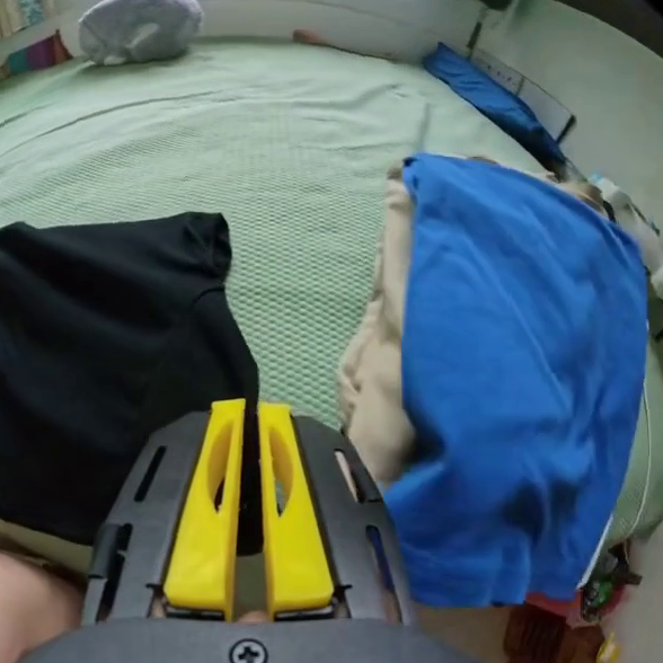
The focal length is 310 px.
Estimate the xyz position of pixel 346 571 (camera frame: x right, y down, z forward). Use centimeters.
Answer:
(0.6, 5.1, 5.5)

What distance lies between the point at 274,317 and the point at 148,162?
319mm

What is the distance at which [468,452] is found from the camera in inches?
4.16

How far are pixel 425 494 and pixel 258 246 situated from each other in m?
0.27

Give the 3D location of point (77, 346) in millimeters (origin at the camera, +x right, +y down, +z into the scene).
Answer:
(-216, 1, 214)

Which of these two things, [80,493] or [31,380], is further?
[31,380]

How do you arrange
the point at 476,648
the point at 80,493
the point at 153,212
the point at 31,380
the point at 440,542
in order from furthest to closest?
1. the point at 476,648
2. the point at 153,212
3. the point at 31,380
4. the point at 80,493
5. the point at 440,542

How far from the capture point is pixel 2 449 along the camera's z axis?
0.507 ft

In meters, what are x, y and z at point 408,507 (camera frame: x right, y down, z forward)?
(0.030, 0.060, 0.100)

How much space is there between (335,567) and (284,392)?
0.599 ft

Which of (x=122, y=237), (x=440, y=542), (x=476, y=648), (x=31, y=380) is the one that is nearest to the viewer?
(x=440, y=542)

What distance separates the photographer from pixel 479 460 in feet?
0.34

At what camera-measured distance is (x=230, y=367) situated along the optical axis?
0.682 ft

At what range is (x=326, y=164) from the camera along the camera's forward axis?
412 millimetres

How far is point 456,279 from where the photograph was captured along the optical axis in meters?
0.16

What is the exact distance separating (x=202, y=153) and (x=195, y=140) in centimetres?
4.8

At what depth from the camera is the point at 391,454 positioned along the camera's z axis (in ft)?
0.45

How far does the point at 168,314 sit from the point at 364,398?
0.524 feet

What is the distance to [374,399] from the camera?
16.1 centimetres

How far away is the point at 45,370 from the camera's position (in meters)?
0.20

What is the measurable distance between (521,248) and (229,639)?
9.14 inches

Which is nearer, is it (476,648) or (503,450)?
(503,450)
